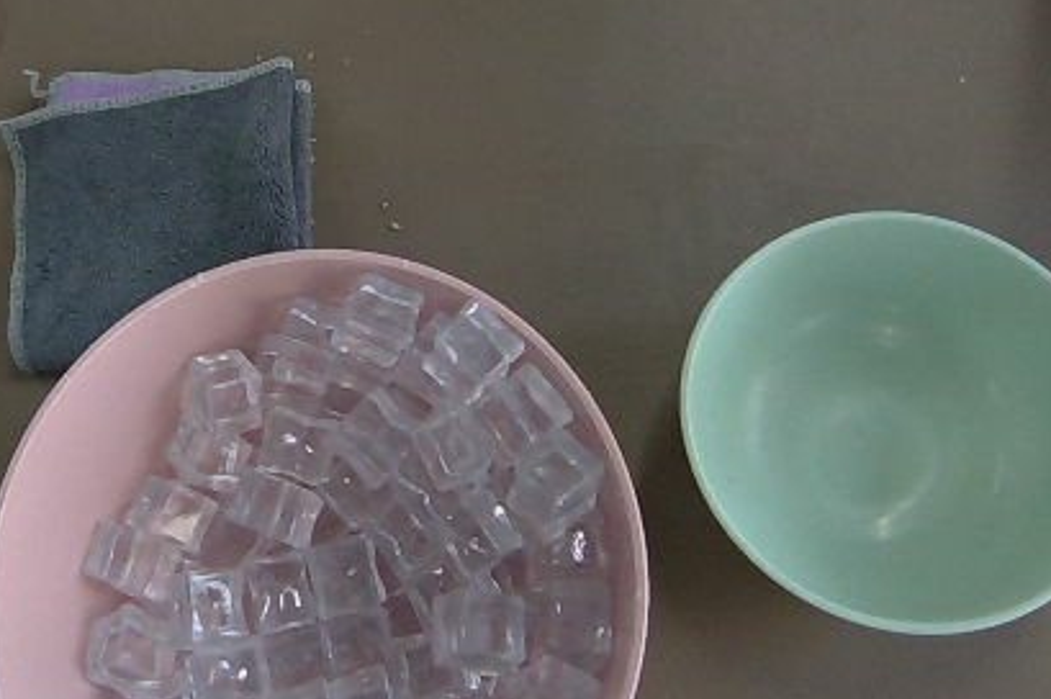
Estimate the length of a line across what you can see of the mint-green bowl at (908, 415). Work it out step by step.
Physical span ~ 13.2 cm
Edges: (816, 605), (998, 242)
Apparent span = sqrt((998 - 816)**2 + (605 - 242)**2) = 406 px
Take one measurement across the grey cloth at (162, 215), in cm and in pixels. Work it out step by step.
Physical span ~ 12.5 cm
Edges: (16, 227), (308, 204)
Apparent span = sqrt((308 - 16)**2 + (227 - 204)**2) = 293 px
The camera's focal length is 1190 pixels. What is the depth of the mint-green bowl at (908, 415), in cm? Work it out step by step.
Depth = focal length * physical span / apparent span = 1190 * 13.2 / 406 = 38.7 cm
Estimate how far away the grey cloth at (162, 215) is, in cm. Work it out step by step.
Depth = focal length * physical span / apparent span = 1190 * 12.5 / 293 = 50.8 cm
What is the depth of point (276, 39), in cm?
51.8
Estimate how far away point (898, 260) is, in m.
0.401
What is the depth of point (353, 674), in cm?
37.9
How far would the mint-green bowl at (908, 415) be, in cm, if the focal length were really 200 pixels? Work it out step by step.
Depth = focal length * physical span / apparent span = 200 * 13.2 / 406 = 6.5 cm
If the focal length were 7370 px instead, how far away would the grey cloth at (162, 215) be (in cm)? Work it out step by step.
Depth = focal length * physical span / apparent span = 7370 * 12.5 / 293 = 314.4 cm
